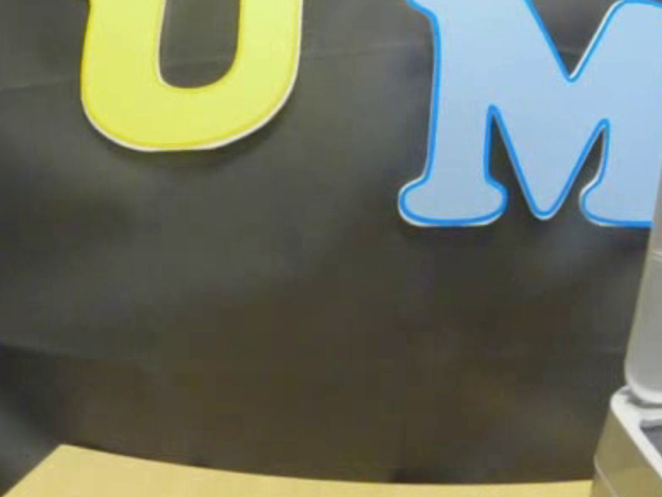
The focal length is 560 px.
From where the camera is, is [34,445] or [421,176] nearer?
[421,176]

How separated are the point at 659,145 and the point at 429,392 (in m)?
0.468

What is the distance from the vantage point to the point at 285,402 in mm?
671

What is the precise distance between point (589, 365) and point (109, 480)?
0.668 metres

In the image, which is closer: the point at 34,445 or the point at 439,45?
the point at 439,45

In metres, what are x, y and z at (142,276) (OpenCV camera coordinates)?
(-0.244, 0.039, 0.672)

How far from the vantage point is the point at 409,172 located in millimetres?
632

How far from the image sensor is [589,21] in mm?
595

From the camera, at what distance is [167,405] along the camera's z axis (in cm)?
68.8

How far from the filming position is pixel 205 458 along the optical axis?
2.269ft

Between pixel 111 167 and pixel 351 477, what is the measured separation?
0.566 metres

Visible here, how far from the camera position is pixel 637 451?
0.246m

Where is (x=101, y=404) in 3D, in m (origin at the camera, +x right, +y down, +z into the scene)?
(-0.330, 0.247, 0.698)

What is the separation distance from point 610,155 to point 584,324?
243 millimetres

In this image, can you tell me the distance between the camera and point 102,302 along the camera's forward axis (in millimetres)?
681

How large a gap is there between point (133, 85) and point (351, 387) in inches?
20.66

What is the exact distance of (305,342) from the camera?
26.02 inches

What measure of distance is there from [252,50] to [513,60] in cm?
32.1

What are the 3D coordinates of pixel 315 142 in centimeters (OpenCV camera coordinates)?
(-1.9, -14.4, 63.9)

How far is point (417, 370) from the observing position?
65.2cm
